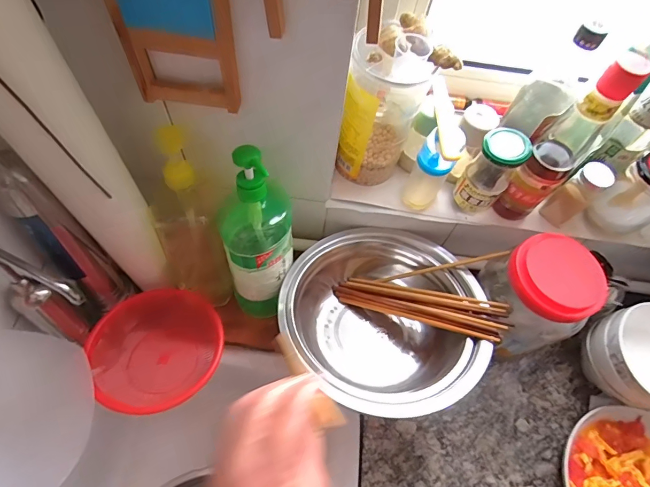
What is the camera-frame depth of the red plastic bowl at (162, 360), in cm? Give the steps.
Edge pixels: (84, 351), (223, 351)
Actual span across the view ≈ 19.5 cm
Span in the image = 223 - 84 = 139 px
Focal length ≈ 390 px
Distance = focal length × actual span / span in the image = 390 × 19.5 / 139 = 54.7 cm
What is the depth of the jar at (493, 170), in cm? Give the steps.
Edge pixels: (519, 131), (460, 209)
Actual span across the view ≈ 13.7 cm
Span in the image = √((519 - 460)² + (209 - 131)²) = 98 px
Distance = focal length × actual span / span in the image = 390 × 13.7 / 98 = 54.5 cm
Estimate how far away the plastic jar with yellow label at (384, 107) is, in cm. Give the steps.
Edge pixels: (406, 35), (384, 181)
Actual span across the view ≈ 19.7 cm
Span in the image = √((406 - 384)² + (181 - 35)²) = 148 px
Distance = focal length × actual span / span in the image = 390 × 19.7 / 148 = 51.9 cm
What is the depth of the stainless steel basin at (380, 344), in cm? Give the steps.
Edge pixels: (278, 297), (486, 297)
Actual span across the view ≈ 31.3 cm
Span in the image = 486 - 278 = 208 px
Distance = focal length × actual span / span in the image = 390 × 31.3 / 208 = 58.7 cm
